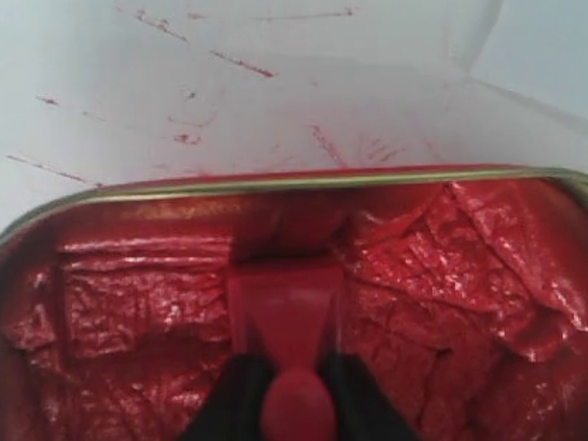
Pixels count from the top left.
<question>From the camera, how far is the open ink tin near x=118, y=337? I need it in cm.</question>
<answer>14.7 cm</answer>
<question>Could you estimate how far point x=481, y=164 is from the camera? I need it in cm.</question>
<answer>16.7 cm</answer>
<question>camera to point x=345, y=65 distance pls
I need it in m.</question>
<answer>0.167 m</answer>
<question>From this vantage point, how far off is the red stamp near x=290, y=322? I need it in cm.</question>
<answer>11.9 cm</answer>
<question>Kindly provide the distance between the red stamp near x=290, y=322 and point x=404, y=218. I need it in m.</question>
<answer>0.051 m</answer>
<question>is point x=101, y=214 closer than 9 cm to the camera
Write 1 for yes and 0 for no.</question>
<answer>0</answer>
